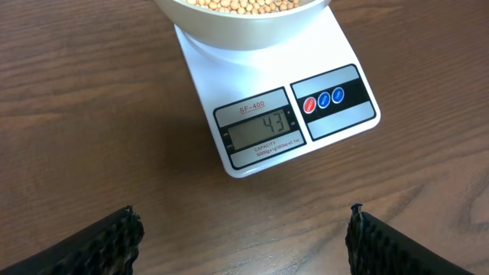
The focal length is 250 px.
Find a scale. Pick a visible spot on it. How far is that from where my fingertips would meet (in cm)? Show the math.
Where the fingertips would meet: pixel (244, 225), depth ≈ 9.5 cm
Scale: pixel (287, 100), depth ≈ 22.1 cm
Forward = object depth − fingertip depth = 22.1 − 9.5 = 12.6 cm
Right of the fingertips ≈ 3.7 cm
Down from the fingertips ≈ -6.7 cm
Total distance = √(forward² + right² + down²) = √(12.6² + 3.7² + (-6.7)²) = 14.7 cm
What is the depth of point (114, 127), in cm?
22.5
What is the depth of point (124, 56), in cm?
24.3
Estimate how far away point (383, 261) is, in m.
0.076
